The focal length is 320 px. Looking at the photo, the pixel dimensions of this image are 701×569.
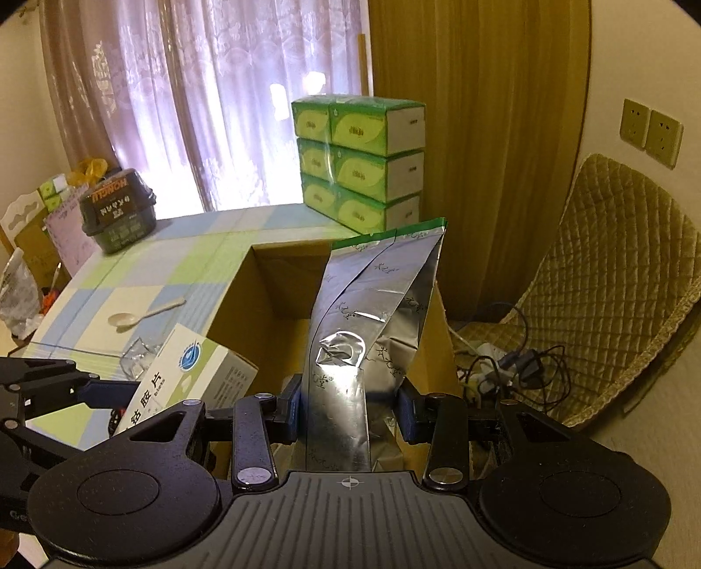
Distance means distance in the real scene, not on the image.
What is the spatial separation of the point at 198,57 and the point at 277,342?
1.49m

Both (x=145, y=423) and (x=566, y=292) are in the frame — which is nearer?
(x=145, y=423)

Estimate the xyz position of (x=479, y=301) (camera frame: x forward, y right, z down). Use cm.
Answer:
(94.8, 39.9, -0.6)

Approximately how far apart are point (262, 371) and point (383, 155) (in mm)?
362

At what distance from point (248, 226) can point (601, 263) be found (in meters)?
0.75

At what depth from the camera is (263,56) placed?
1.14 m

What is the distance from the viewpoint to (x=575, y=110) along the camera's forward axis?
1.735 ft

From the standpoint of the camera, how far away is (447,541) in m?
0.04

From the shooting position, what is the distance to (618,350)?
434 mm

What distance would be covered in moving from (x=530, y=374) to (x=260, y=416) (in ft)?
2.38

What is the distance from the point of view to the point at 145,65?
104.9 cm

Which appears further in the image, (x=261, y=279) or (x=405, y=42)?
(x=405, y=42)

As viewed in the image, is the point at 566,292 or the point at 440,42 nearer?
the point at 440,42

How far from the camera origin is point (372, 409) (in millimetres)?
100

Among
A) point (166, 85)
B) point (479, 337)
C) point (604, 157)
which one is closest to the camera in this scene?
point (604, 157)

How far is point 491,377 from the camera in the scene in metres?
0.66

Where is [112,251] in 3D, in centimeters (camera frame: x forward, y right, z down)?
(67.8, -60.7, -13.4)

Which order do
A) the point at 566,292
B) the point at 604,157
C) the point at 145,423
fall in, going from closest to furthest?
1. the point at 145,423
2. the point at 604,157
3. the point at 566,292

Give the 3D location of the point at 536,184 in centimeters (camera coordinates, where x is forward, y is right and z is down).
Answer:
(68.3, 46.6, -29.4)

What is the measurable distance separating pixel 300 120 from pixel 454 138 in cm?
32.8

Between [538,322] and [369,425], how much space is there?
0.80 metres

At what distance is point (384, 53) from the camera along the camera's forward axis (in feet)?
1.67

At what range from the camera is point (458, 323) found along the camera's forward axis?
0.93 meters
